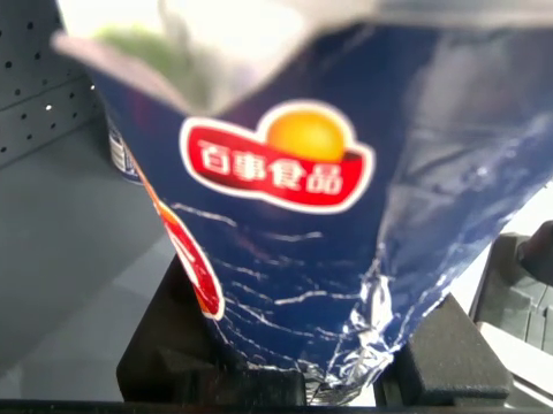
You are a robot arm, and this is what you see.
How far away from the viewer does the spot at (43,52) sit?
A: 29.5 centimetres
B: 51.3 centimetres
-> A
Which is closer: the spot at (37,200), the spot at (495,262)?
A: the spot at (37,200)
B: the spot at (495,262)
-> A
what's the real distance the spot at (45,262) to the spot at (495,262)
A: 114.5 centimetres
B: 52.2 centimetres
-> B
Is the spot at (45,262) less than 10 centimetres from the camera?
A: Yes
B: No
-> B
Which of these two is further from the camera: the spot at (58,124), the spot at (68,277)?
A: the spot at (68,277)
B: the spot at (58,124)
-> B
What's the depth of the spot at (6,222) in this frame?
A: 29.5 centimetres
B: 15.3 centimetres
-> A
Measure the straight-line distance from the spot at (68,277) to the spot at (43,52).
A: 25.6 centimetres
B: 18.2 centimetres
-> B
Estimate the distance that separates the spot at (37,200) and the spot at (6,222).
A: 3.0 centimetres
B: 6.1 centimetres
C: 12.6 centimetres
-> A
